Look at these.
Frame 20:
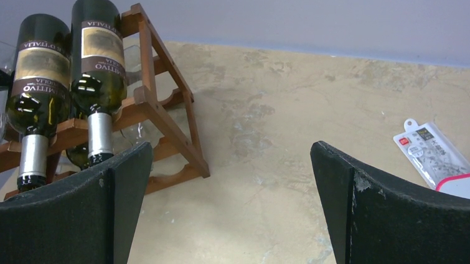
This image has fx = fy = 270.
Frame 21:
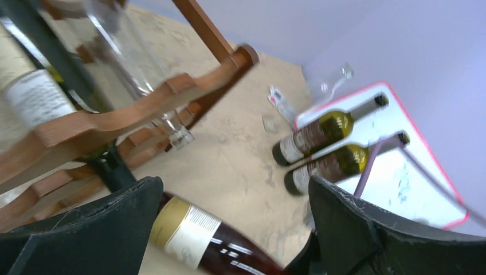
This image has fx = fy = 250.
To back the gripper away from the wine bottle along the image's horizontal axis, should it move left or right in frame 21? left
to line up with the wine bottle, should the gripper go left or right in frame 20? left
